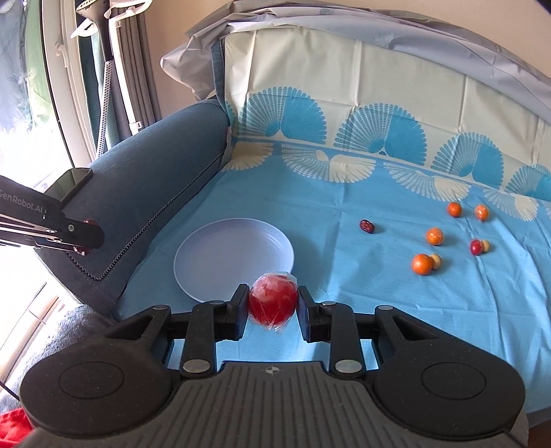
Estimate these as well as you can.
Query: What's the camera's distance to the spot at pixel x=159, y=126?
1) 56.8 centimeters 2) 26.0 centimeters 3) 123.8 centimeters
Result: 1)
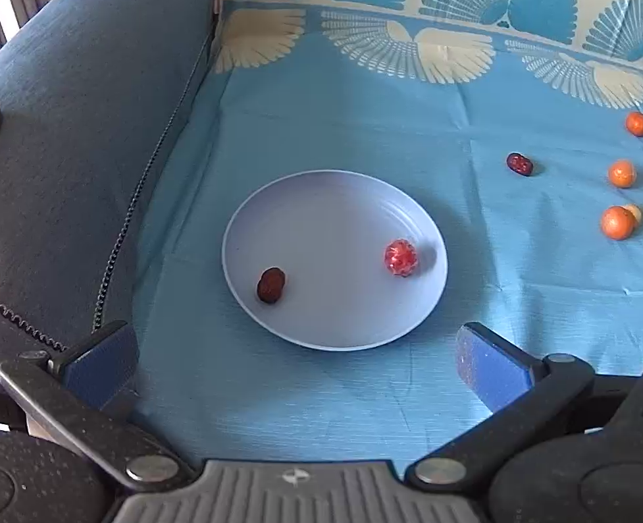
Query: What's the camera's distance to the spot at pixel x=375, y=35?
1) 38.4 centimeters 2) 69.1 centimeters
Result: 2)
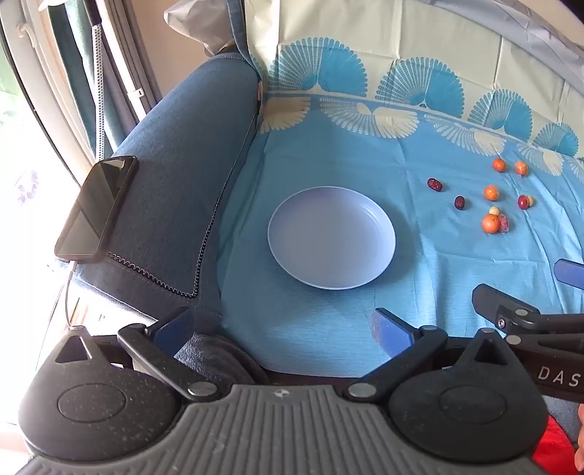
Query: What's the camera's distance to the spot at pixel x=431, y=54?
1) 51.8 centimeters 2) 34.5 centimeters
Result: 1)
